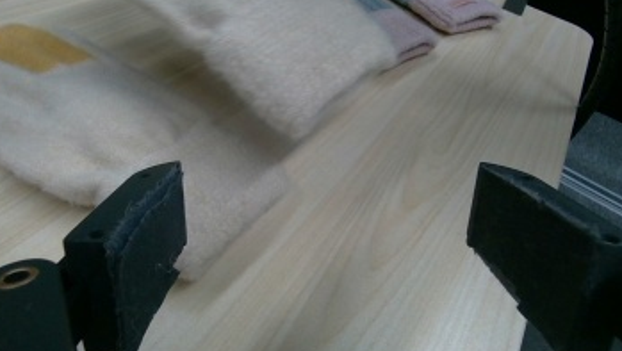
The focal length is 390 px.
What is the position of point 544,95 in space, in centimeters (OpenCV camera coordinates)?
(18.2, -6.3, 30.6)

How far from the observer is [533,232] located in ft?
0.264

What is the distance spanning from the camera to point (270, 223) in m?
0.183

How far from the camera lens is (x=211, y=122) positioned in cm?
21.6

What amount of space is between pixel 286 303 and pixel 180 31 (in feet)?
0.396

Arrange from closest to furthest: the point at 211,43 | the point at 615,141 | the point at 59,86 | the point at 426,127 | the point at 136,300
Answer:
the point at 136,300
the point at 211,43
the point at 59,86
the point at 426,127
the point at 615,141

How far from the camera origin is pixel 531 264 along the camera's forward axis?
81mm

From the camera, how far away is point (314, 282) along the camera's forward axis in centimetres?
16.9

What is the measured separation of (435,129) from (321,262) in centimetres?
12.8

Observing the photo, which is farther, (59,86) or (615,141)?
(615,141)

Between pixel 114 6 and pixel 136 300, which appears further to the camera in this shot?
pixel 114 6

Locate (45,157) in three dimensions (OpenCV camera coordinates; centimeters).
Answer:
(-12.4, -0.8, 17.5)

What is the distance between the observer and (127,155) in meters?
0.187

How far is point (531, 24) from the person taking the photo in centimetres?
39.3

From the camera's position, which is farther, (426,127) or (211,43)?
(426,127)

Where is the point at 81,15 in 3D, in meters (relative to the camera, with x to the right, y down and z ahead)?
(-0.161, -0.112, 0.258)

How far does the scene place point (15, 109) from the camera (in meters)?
0.190

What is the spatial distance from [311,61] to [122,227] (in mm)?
117

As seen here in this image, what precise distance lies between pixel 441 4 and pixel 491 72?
0.265 feet

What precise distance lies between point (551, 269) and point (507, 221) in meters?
0.014

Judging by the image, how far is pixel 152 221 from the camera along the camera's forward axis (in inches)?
3.03

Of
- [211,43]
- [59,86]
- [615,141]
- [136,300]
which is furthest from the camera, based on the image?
[615,141]

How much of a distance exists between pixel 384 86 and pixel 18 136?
21.8 cm
